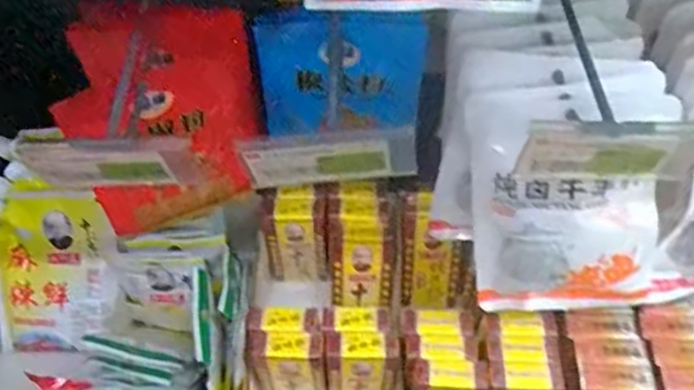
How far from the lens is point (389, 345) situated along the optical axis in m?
0.567

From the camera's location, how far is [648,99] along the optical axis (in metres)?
0.421

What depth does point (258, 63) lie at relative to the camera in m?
0.506

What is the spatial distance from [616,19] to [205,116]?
0.302 m

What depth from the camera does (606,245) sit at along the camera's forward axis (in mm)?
473

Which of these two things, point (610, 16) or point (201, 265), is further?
point (201, 265)

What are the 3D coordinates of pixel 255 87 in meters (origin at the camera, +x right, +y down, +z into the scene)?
(-0.069, -0.081, 0.524)

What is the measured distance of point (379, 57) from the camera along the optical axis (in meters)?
0.505

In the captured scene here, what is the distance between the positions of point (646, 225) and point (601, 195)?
46mm

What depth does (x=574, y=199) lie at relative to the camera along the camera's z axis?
452 millimetres

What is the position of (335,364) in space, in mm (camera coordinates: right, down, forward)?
(-10, 143, 576)

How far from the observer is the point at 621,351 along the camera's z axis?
0.567 meters

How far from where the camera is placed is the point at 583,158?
0.386m

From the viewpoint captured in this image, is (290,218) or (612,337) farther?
(290,218)

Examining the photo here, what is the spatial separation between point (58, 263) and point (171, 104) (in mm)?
268

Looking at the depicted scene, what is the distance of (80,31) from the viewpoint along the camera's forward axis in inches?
17.62

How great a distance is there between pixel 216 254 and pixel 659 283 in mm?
363

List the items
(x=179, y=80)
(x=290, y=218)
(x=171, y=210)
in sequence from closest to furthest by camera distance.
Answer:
(x=179, y=80)
(x=171, y=210)
(x=290, y=218)

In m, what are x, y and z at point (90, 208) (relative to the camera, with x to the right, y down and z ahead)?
(-0.237, 0.012, 0.631)

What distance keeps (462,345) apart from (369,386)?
0.103 meters

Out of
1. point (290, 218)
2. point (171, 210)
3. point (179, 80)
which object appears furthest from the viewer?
point (290, 218)

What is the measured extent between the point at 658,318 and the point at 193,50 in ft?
1.416

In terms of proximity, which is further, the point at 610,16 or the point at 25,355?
the point at 25,355
